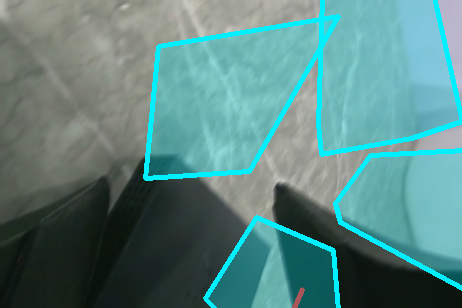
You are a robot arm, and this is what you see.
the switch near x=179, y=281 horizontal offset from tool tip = Left by 5 millimeters.
